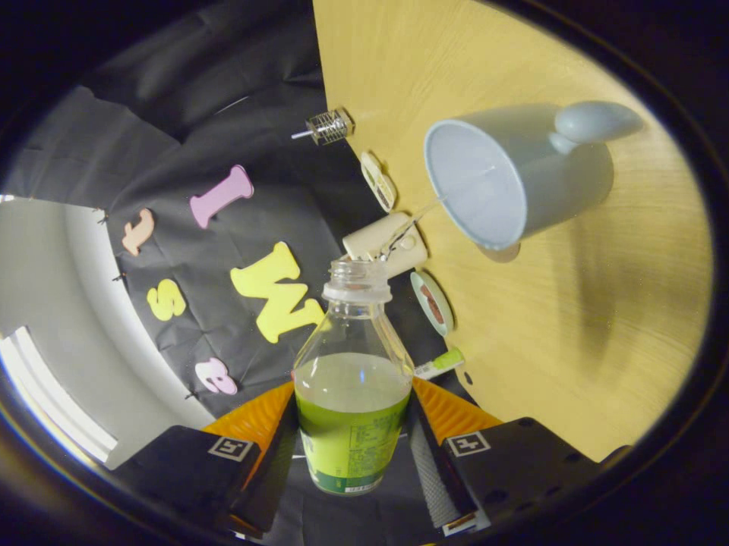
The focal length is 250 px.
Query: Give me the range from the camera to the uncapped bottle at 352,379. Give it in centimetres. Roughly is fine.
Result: 9
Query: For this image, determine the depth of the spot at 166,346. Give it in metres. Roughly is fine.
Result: 0.77
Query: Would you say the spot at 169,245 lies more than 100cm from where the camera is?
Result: no
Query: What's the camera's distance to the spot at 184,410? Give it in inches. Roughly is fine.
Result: 34
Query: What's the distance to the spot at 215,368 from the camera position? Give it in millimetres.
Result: 796
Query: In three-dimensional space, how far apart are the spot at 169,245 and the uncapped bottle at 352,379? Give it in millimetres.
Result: 933
